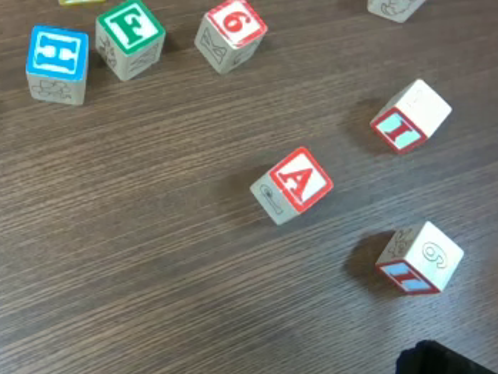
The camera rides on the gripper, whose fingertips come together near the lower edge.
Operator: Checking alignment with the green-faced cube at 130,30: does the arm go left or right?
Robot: left
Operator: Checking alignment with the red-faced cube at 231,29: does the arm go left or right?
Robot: right
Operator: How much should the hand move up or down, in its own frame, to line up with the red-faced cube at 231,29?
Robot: 4.3 cm up
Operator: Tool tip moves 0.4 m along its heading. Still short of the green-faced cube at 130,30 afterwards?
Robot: no
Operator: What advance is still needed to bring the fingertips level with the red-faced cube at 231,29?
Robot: roughly 21.8 cm
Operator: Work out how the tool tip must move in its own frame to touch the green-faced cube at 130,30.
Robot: 3.1 cm left; 4.4 cm up; 20.3 cm forward
